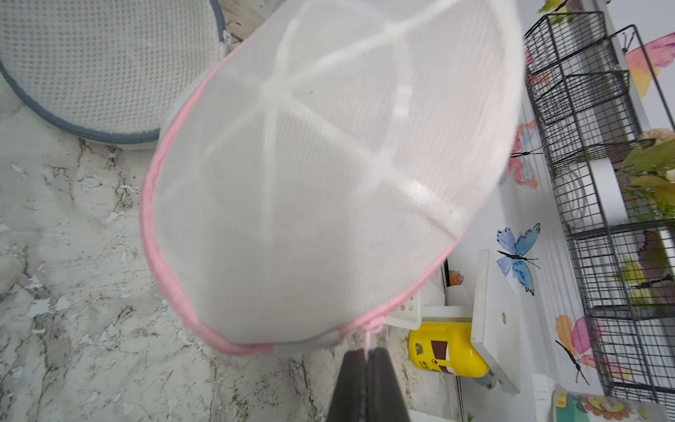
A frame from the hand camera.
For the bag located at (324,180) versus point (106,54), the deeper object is point (106,54).
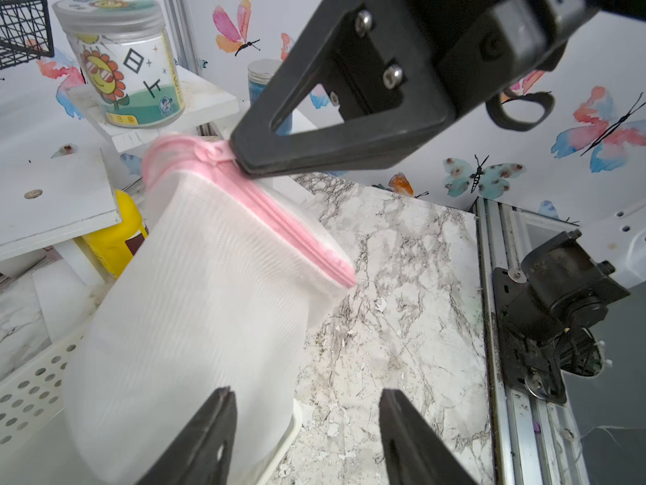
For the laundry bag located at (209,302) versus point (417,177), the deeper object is point (417,177).
